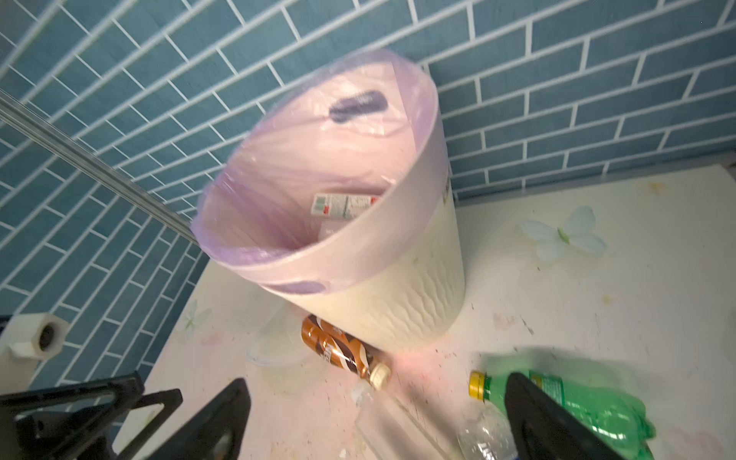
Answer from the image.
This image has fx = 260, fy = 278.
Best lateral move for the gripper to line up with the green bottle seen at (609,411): right.
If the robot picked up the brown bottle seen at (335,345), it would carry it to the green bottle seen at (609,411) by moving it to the right in the frame.
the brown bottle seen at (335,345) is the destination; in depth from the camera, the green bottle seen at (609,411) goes farther
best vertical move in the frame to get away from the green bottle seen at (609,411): up
